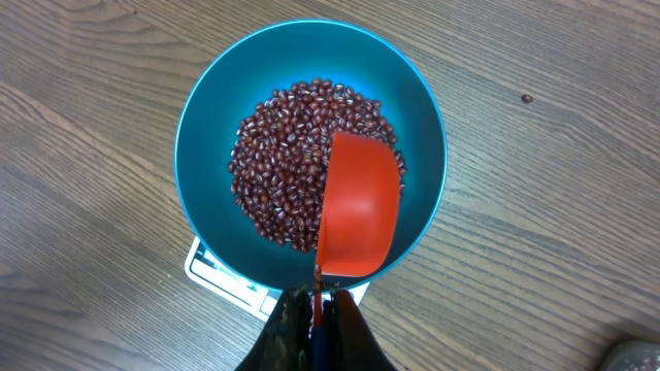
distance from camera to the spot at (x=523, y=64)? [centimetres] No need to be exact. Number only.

28

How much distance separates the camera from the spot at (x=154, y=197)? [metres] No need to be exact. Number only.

0.32

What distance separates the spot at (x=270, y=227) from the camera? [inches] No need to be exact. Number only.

10

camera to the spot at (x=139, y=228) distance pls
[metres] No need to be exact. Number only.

0.32

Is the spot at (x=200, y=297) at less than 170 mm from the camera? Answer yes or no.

no

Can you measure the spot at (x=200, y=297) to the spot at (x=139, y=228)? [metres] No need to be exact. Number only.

0.09

